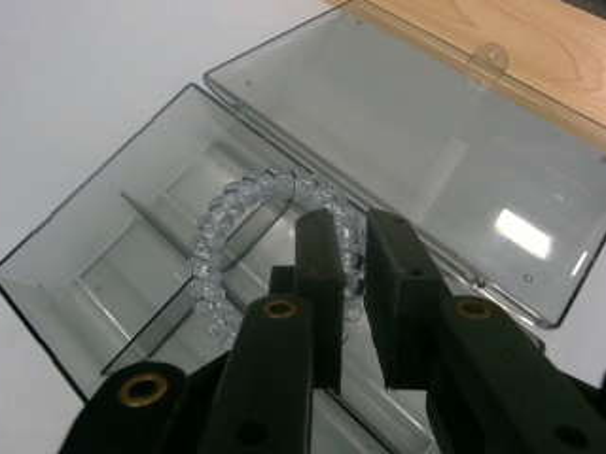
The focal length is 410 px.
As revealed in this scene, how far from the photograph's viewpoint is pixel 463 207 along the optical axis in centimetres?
20.0

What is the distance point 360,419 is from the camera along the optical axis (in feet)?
0.573

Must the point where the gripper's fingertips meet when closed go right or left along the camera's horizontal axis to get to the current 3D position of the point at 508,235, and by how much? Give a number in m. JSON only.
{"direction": "right", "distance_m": 0.086}

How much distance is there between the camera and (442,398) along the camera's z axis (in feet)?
0.230

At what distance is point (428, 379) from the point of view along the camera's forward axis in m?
0.077

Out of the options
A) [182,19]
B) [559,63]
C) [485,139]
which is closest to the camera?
[485,139]

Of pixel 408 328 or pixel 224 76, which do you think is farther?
pixel 224 76

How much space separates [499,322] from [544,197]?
0.156 meters

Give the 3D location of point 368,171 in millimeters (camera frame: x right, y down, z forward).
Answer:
(34, -29, 213)

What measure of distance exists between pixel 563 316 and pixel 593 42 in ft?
0.572

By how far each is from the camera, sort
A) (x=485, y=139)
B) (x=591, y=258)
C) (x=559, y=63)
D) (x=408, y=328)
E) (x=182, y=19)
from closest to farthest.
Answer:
(x=408, y=328) < (x=591, y=258) < (x=485, y=139) < (x=559, y=63) < (x=182, y=19)

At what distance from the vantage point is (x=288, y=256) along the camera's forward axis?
202 millimetres

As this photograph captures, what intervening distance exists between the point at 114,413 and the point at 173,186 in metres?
0.184

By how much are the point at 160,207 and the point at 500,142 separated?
181mm

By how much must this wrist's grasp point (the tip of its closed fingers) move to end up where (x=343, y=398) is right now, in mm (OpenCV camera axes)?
(7, 68, 66)

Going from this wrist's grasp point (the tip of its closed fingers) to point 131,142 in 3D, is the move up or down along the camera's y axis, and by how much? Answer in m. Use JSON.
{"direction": "up", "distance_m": 0.045}

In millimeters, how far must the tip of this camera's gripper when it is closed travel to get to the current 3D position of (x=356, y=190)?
98

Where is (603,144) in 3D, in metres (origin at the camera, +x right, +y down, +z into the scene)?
(0.147, -0.040, 0.197)

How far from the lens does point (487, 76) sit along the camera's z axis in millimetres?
221

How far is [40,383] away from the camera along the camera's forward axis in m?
0.200

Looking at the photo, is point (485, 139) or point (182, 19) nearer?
point (485, 139)

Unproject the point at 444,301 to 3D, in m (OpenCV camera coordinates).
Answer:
(0.025, 0.013, 0.073)

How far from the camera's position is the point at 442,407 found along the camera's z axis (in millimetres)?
70

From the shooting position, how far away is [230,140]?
9.01 inches

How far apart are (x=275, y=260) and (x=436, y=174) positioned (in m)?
0.092

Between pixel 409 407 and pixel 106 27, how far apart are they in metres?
0.293
